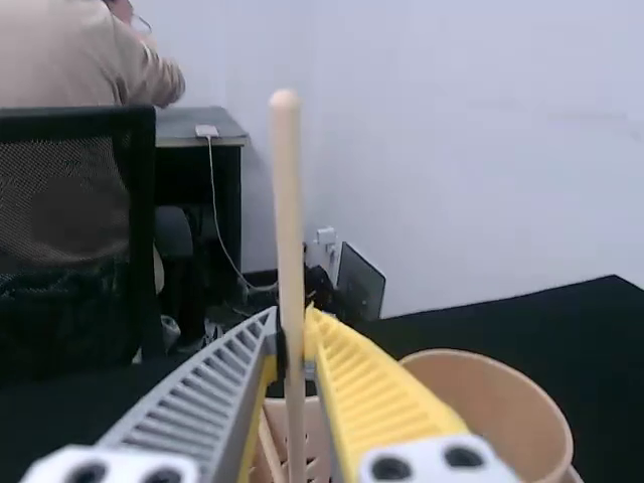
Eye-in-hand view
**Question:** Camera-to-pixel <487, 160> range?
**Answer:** approx. 37.5 in

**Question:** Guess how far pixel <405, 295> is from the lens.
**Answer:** approx. 50.5 in

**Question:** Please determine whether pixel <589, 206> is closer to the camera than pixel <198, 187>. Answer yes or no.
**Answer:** yes

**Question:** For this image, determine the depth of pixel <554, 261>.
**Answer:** approx. 33.4 in

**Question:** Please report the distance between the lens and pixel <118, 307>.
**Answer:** approx. 29.4 in

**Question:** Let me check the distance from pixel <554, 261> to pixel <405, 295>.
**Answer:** approx. 19.2 in

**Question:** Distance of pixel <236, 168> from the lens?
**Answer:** approx. 61.8 in

